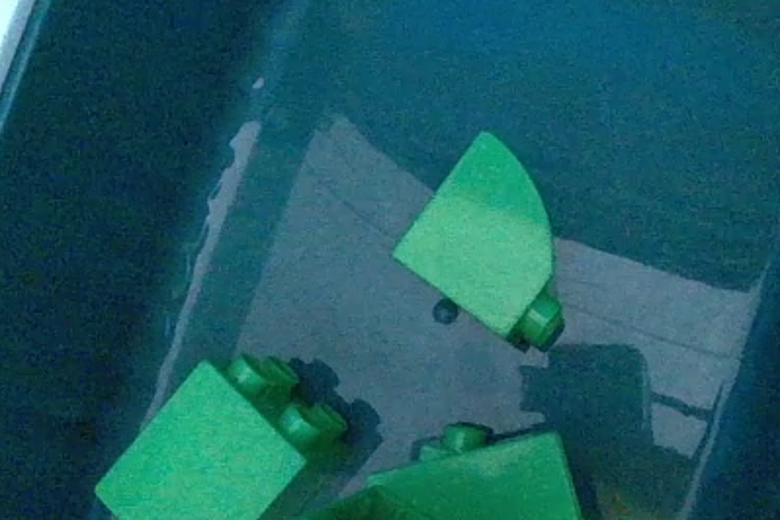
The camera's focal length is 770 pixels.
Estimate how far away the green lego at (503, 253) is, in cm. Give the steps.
True span ≈ 2.5 cm
Edge pixels: (464, 307), (542, 202)
Span in the image = √((542 − 464)² + (307 − 202)²) = 131 px
Distance = focal length × true span ÷ span in the image = 770 × 2.5 ÷ 131 = 14.7 cm
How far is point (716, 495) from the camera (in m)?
0.16
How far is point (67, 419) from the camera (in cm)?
18.0
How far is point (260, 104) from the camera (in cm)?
19.9
